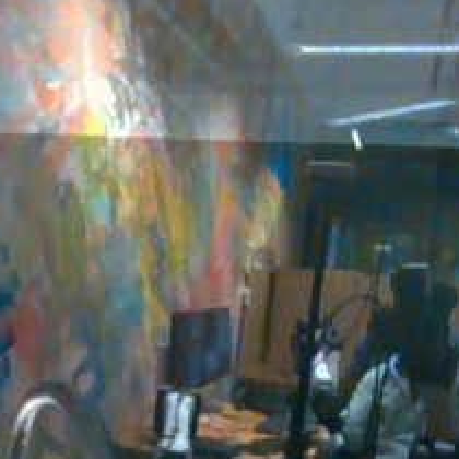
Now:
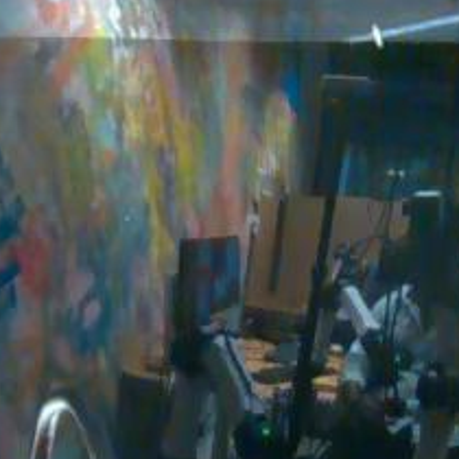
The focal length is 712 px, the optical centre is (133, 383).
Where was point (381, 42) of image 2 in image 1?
[360, 136]
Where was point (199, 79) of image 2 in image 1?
[191, 159]
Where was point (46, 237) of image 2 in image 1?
[41, 309]
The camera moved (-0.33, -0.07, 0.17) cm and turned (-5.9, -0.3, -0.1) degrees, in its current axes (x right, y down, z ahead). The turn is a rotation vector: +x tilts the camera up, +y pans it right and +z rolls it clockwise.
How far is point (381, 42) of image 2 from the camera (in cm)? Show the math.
Match in image 1: (360, 136)
Lens distortion: small
Without the rotation = (360, 136) rotated by (5.9, 0.3, 0.1) degrees = (374, 50)
Shift in y = 50 - 42 = 8 px, too small to triangulate
Estimated depth ~ 49.7 cm
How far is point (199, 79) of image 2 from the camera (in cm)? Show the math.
Match in image 1: (191, 159)
Lens distortion: small
Without the rotation = (191, 159) rotated by (5.9, 0.3, 0.1) degrees = (198, 75)
Shift in y = 75 - 79 = -4 px, too small to triangulate
Estimated depth ~ 54.6 cm
